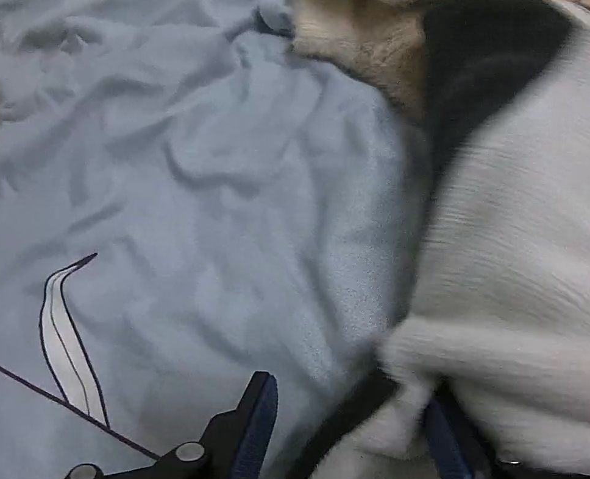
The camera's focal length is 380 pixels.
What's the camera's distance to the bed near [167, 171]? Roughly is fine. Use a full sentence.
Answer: The photo places the bed near [167, 171] at a depth of 169 millimetres.
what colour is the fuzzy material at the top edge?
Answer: It's beige or tan.
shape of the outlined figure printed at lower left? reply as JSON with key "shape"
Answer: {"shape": "long, narrow and curved, tapering to a point at the top"}
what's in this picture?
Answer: A close view of a wrinkled blue-grey cloth with a line drawing on it, a pale fabric with dark parts on the right, a bit of fuzzy material at the top, and black gripper parts at the bottom.
